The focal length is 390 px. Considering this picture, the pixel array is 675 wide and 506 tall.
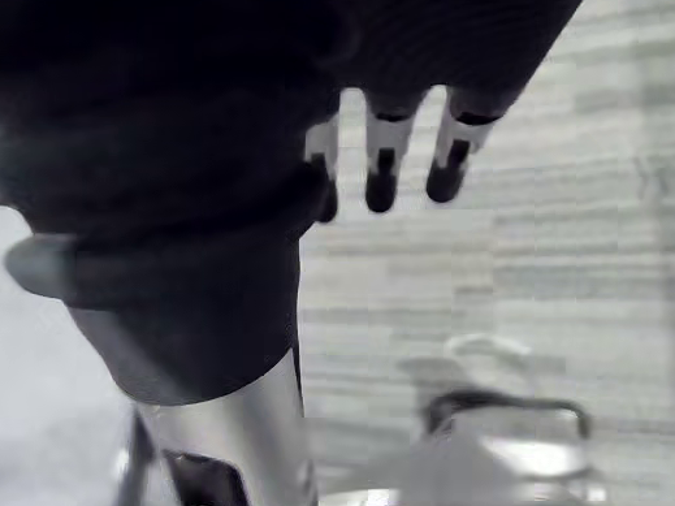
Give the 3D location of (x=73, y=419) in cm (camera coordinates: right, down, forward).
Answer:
(-35.2, 22.2, 54.5)

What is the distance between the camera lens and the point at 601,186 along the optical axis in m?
0.518

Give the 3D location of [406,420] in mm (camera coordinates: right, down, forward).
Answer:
(95, 230, 539)

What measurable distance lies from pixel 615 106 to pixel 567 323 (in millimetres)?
318

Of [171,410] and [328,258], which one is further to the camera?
[328,258]

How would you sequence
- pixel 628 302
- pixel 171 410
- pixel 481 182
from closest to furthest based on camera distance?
pixel 171 410 < pixel 628 302 < pixel 481 182

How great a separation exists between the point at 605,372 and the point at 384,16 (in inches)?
21.78

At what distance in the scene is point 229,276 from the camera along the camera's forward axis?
0.063 meters

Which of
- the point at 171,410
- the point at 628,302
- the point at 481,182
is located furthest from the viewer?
the point at 481,182

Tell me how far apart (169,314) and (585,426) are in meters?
0.560

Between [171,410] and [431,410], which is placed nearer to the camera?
[171,410]

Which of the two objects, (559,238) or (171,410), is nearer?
(171,410)

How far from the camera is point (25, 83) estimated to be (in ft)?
0.144

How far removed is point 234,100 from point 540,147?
1.986ft

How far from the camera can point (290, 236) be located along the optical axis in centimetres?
6.9

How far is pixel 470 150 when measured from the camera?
0.141 metres

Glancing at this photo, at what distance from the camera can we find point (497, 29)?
2.78 inches

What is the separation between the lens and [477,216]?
1.845 ft

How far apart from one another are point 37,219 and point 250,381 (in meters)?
0.045

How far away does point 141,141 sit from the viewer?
4.9 cm

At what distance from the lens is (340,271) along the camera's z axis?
2.017 feet

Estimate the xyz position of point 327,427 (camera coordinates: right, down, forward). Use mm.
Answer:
(-15, 252, 575)
